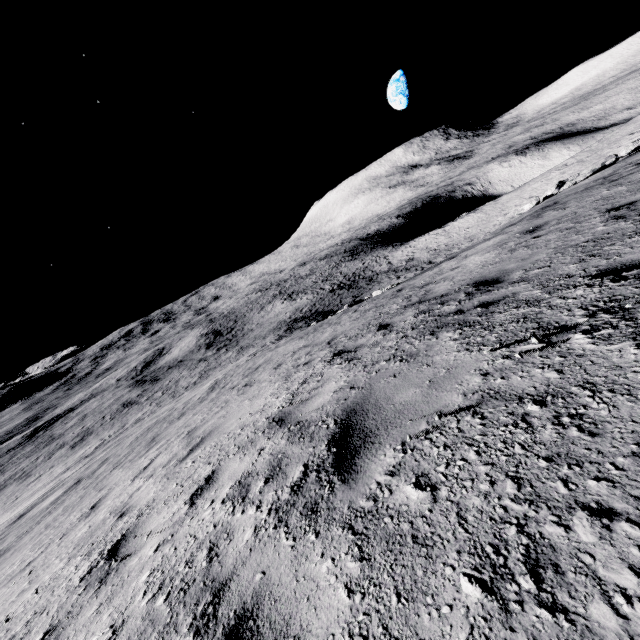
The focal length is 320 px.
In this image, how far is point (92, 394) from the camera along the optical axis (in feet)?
239

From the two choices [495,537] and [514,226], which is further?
[514,226]

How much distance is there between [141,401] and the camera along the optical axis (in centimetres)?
4250

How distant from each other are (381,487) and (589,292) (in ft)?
8.83

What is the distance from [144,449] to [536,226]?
1250 cm

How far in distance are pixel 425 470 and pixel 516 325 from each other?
198 centimetres

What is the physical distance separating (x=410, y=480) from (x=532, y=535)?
0.68 metres

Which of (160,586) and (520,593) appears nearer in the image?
(520,593)

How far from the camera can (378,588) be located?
4.38ft

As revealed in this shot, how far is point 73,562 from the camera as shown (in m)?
3.90

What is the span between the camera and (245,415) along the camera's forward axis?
5781 mm

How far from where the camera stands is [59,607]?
2.85 meters

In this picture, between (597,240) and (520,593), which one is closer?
(520,593)

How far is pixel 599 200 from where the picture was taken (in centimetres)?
734

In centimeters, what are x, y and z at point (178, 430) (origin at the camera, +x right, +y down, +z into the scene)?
(-393, 307, 888)

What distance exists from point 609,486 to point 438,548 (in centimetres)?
71

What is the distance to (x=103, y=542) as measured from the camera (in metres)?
3.85

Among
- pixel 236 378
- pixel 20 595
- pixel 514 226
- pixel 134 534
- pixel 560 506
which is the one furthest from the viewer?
pixel 236 378

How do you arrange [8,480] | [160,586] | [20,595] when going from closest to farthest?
[160,586] → [20,595] → [8,480]

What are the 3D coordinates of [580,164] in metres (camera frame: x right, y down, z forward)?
(29.33, -17.51, 36.03)

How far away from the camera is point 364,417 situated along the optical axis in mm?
2865

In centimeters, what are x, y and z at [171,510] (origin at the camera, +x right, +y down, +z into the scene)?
(-161, 206, 346)

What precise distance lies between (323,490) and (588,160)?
47974 mm
